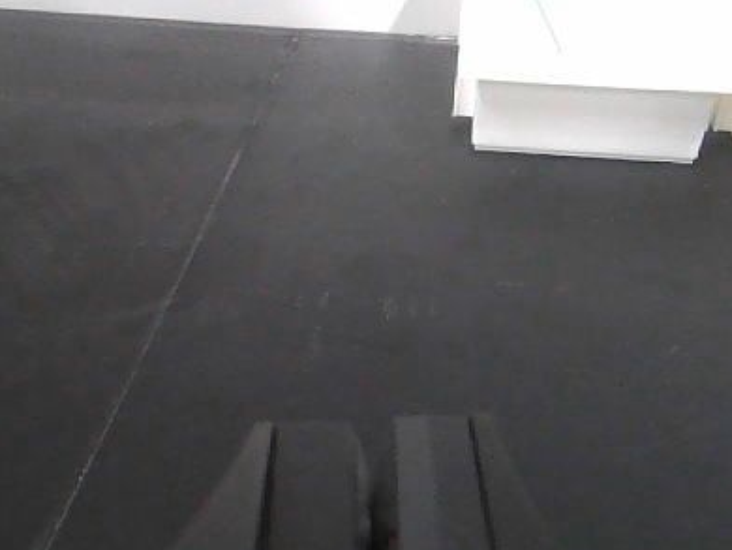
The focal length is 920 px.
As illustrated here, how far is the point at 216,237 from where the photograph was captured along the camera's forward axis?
456 mm

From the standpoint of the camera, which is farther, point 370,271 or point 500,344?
point 370,271

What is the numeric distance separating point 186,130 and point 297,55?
0.138 m

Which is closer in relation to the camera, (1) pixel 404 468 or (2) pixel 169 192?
(1) pixel 404 468

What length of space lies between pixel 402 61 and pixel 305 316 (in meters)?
0.314

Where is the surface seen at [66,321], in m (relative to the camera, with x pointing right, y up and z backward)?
(-0.127, -0.020, -0.396)

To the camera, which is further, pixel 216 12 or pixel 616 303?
pixel 216 12

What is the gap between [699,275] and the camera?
1.436 ft

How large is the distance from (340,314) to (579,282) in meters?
0.113

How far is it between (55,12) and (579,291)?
0.513 metres

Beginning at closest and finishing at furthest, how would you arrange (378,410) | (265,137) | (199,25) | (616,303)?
(378,410) < (616,303) < (265,137) < (199,25)

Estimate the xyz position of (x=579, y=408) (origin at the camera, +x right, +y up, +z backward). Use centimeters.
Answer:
(8.2, -5.1, -35.9)

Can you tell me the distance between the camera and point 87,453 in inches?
13.05

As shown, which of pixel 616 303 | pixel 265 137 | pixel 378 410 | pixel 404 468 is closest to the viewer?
pixel 404 468

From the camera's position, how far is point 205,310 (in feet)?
1.330

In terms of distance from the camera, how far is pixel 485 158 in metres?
0.534

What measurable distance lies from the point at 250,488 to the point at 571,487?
24.8 centimetres

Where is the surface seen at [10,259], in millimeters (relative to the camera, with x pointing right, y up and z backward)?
(-165, 7, -435)

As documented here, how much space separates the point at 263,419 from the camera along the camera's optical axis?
0.348 metres

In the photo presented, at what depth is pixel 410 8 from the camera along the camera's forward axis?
0.713 m

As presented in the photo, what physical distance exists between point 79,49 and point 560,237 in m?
0.389

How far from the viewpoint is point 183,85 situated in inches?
24.18

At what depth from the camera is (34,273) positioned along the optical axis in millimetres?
426
